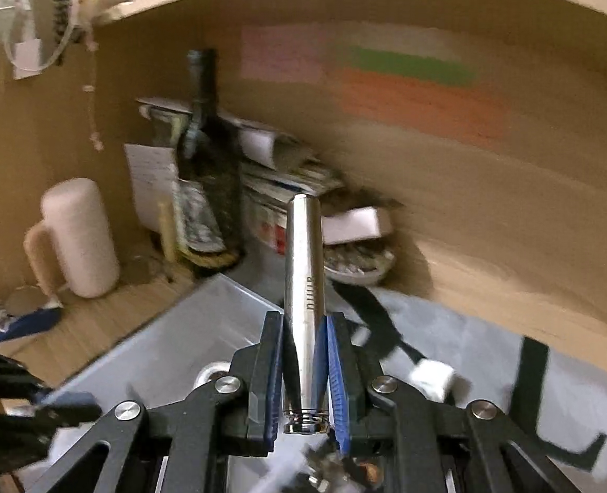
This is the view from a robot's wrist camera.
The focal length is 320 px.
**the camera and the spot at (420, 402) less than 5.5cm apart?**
no

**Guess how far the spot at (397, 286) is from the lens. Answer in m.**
0.465m

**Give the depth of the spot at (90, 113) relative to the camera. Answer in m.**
0.344m

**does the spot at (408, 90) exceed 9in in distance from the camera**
yes

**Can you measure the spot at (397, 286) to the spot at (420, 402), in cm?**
41.0cm

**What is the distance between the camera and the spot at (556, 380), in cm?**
26.7cm

